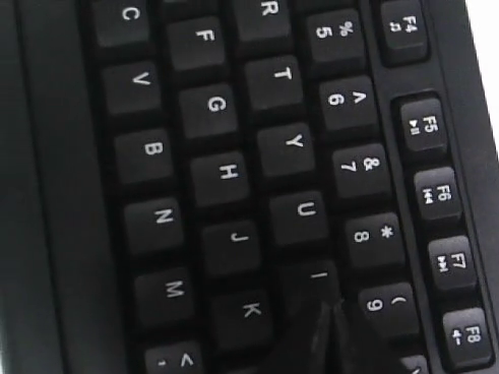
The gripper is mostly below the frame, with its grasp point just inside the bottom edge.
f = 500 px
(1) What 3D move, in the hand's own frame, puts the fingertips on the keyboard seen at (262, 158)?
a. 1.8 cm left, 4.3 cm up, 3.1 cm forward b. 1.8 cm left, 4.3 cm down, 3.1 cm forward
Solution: a. 1.8 cm left, 4.3 cm up, 3.1 cm forward
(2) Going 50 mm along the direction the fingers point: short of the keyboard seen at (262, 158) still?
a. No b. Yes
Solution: a. No
